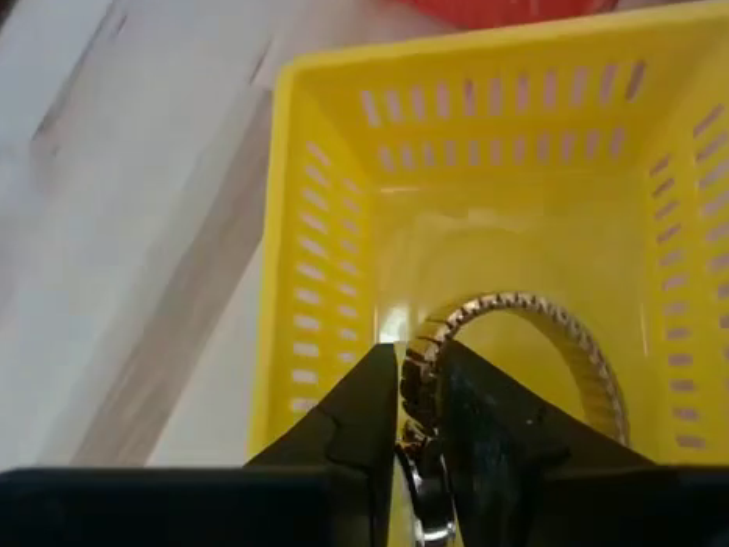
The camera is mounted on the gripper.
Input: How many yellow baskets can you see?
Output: You can see one yellow basket.
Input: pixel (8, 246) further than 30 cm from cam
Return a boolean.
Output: False
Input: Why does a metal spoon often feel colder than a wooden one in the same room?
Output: Metal conducts heat away from the skin faster than wood does.
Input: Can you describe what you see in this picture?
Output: Black gripper fingers are at a curved, shiny metallic band inside a yellow plastic basket, with a pale surface to the left and something red at the top edge.
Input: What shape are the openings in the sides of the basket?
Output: Narrow, elongated slots
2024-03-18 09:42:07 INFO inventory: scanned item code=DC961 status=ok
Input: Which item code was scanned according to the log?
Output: DC961
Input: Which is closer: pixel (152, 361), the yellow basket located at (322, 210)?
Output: yellow basket located at (322, 210)
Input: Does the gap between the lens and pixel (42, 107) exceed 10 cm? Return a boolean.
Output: True
